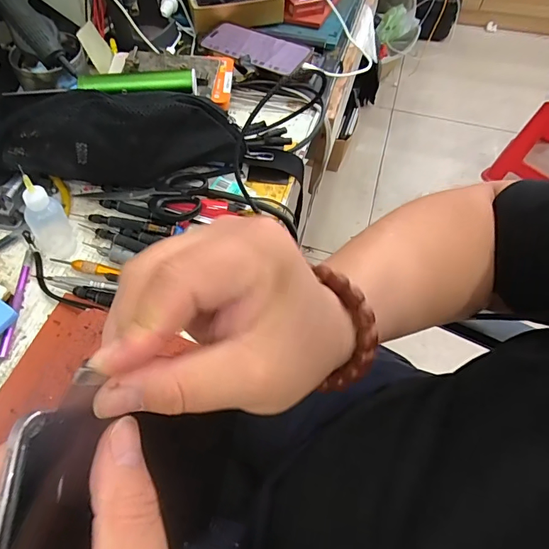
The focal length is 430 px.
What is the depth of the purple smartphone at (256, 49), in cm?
63.5
